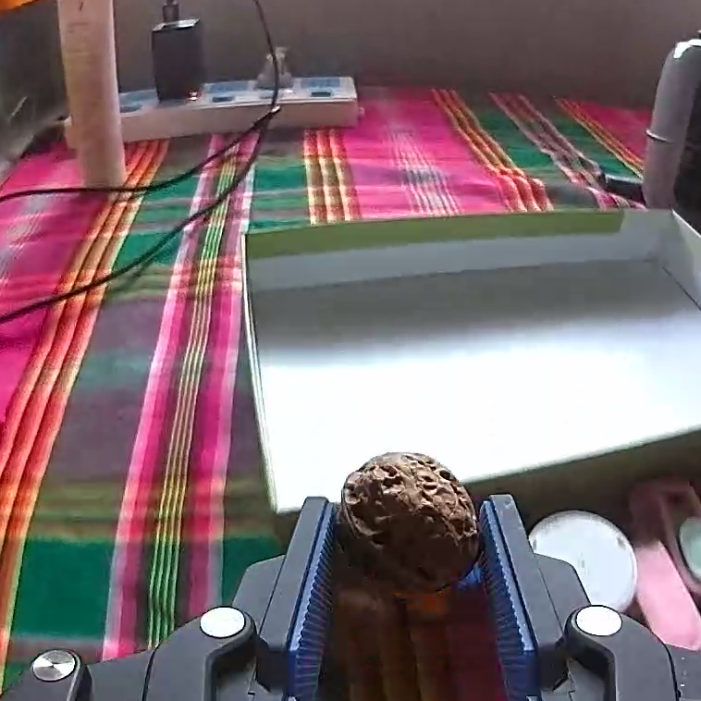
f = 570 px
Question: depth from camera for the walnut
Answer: 10.4 cm

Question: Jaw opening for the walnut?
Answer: 2.6 cm

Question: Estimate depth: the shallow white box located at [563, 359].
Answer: 25.1 cm

